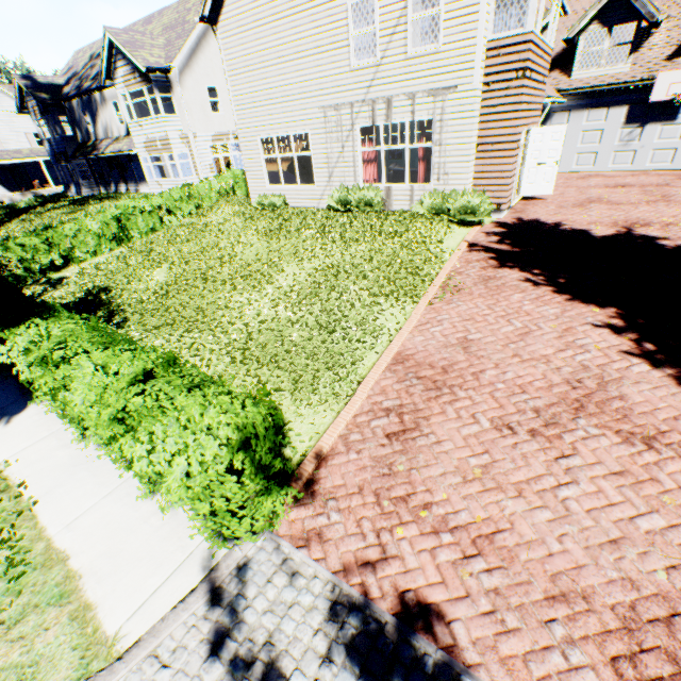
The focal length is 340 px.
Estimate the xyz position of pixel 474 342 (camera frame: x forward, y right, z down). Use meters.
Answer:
(6.47, 2.54, 0.03)

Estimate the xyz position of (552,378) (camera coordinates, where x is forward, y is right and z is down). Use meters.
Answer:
(5.48, 3.41, 0.61)

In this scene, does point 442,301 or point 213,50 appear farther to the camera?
point 213,50

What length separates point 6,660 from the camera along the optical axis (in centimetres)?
324

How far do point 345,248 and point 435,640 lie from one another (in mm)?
9580

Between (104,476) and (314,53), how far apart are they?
546 inches

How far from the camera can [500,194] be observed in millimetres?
11094

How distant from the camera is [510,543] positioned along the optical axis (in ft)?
12.2

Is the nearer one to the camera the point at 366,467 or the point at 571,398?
the point at 366,467

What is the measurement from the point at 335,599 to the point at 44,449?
5.34 metres

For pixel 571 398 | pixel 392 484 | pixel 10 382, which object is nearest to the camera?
pixel 392 484

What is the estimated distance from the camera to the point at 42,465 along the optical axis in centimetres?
531

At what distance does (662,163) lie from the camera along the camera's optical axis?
50.2 ft

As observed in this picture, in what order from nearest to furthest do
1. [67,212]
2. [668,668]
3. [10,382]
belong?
[668,668] → [10,382] → [67,212]

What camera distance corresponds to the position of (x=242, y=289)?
9.59 meters

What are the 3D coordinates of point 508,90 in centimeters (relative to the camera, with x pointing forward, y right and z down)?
(978, 481, -717)

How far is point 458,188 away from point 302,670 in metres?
12.2

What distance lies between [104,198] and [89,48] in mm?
14842

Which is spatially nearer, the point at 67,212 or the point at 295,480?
the point at 295,480

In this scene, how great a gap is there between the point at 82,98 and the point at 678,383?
123 feet

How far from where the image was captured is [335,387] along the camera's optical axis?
6.18m

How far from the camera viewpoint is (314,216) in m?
12.7

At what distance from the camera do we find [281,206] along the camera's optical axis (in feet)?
49.5
